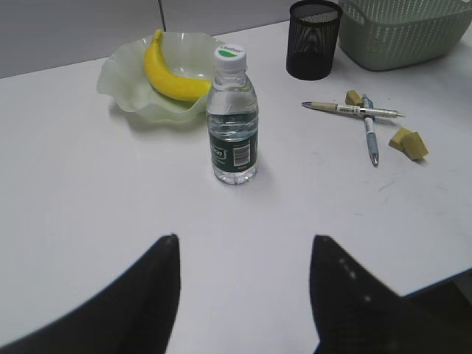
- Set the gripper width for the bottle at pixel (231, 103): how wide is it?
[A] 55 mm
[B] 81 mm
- A
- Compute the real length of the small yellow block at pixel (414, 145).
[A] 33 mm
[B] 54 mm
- A
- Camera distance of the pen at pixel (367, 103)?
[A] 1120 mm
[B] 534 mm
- B
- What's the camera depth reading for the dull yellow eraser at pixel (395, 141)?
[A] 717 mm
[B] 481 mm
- B
